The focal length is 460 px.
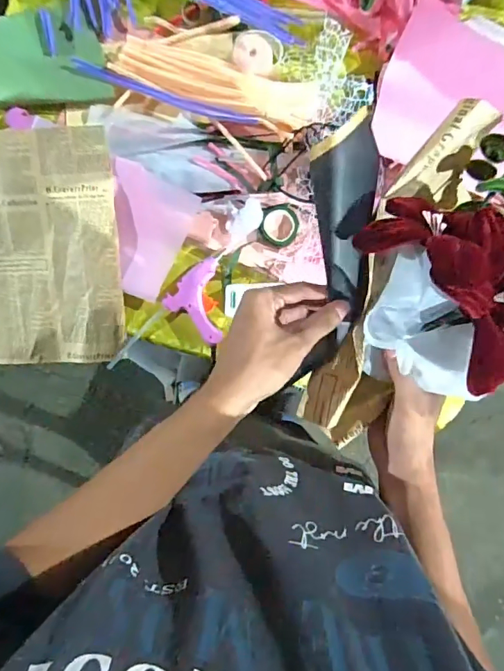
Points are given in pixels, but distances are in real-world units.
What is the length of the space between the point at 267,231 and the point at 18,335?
0.423 metres

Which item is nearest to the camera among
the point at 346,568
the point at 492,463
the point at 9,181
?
the point at 346,568

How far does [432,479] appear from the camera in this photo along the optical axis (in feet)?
1.388

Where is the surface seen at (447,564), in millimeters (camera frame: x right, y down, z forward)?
(173, 204, 409)

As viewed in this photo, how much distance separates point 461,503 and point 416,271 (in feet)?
5.245

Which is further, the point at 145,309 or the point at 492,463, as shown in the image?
the point at 492,463

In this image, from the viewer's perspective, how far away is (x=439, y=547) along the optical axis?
1.344ft

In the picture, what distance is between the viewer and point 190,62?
691 millimetres

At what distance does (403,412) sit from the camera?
41.5 cm

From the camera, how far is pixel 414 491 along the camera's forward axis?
42.2 centimetres

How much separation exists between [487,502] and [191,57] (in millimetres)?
1657

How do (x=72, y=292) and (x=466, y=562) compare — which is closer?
(x=72, y=292)

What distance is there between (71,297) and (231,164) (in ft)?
1.043

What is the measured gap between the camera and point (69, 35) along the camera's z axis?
70.9 cm

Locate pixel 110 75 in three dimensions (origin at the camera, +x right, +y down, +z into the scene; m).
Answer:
(-0.212, -0.389, 0.690)

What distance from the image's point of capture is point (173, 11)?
698 mm

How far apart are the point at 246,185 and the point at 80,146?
0.795 feet

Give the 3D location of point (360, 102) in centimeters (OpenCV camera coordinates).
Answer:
(15.8, -33.9, 67.1)

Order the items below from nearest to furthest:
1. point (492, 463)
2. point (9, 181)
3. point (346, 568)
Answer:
point (346, 568) → point (9, 181) → point (492, 463)

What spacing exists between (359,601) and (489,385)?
0.184 metres

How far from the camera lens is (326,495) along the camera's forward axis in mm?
405

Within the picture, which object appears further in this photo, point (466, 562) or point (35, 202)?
point (466, 562)

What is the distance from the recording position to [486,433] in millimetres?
1622
